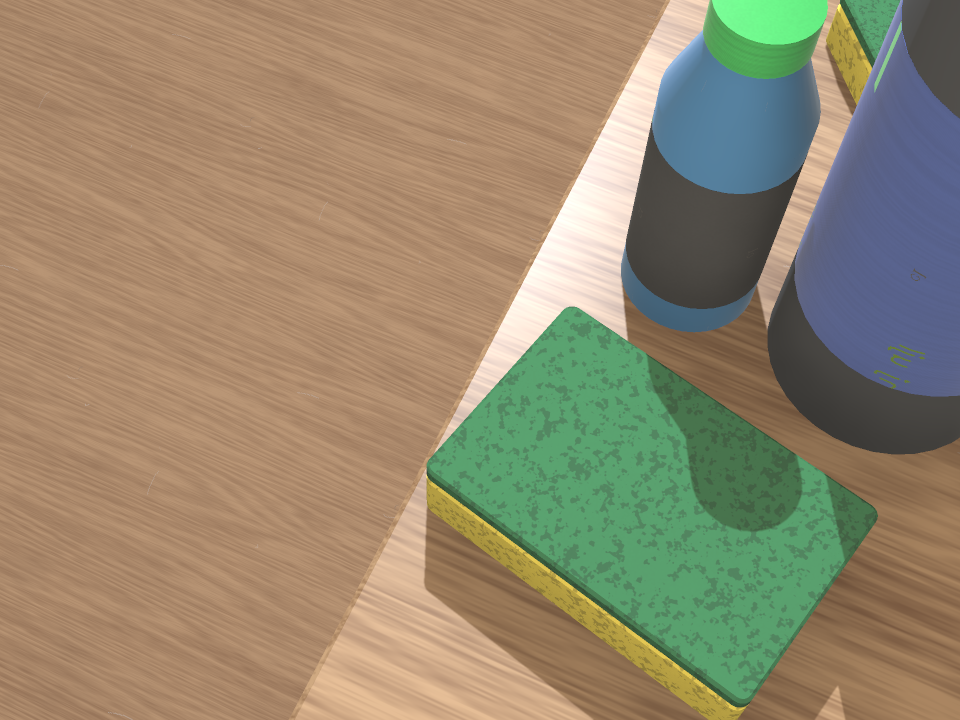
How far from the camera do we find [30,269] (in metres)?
1.540

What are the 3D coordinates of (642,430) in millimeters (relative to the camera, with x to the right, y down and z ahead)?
(48, 21, 406)

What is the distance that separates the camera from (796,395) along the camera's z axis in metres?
0.440

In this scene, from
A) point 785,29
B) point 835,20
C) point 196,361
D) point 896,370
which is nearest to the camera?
point 785,29

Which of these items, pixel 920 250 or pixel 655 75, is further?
pixel 655 75

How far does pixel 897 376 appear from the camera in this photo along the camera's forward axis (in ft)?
1.301

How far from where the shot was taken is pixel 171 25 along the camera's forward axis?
1.721 m

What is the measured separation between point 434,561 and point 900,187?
0.174 m

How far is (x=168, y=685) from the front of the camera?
4.322 ft

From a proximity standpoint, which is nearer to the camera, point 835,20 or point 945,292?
point 945,292

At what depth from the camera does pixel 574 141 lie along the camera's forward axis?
165.0 cm

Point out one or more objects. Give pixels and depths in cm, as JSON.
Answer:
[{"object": "sponge", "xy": [647, 512], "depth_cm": 39.3}]

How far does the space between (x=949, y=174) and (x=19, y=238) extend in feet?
4.565

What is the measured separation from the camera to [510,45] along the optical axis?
1.721 meters

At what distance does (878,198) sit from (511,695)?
6.77 inches

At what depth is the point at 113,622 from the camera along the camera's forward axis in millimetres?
1346

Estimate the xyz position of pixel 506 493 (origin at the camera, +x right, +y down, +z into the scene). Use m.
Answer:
(0.008, 0.038, 0.394)

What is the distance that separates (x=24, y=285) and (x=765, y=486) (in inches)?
50.47
